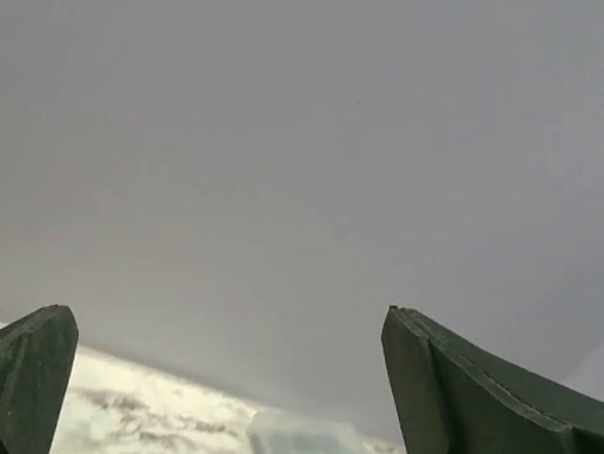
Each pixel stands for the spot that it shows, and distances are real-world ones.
distance from the point at (61, 27) to the point at (517, 260) is roughly 27.7 in
distance from the point at (252, 45) to the point at (217, 343) is roughly 17.4 in
distance from the point at (202, 267) to the point at (270, 13) is roughly 13.5 in
Of the two, the point at (252, 45) and the point at (202, 267), the farther is the point at (202, 267).
